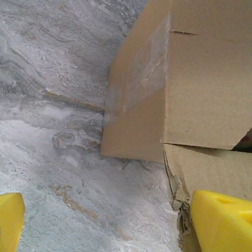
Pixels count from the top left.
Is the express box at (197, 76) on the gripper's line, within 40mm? No
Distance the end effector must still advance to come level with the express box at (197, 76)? Estimated 5cm.
